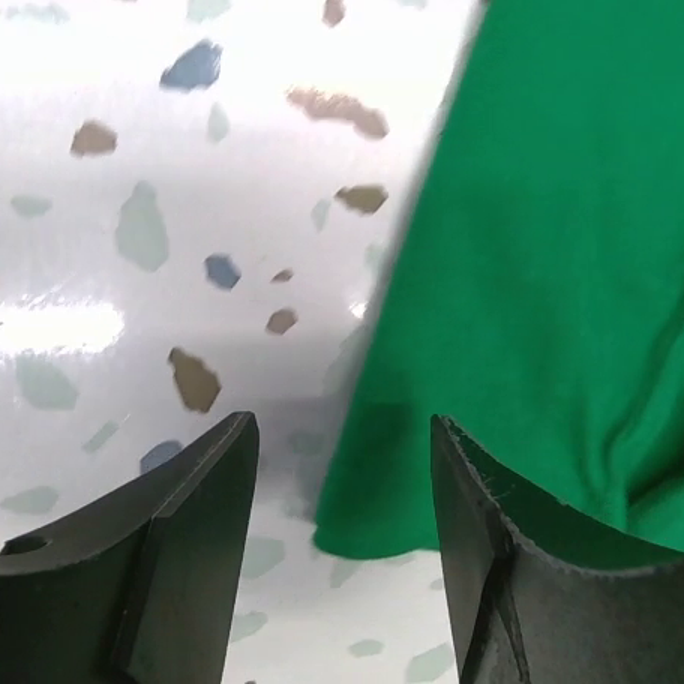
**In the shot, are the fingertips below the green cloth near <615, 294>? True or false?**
true

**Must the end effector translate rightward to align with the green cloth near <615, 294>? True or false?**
true

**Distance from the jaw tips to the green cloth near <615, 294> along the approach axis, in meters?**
~0.048 m

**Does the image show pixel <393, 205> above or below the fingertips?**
above

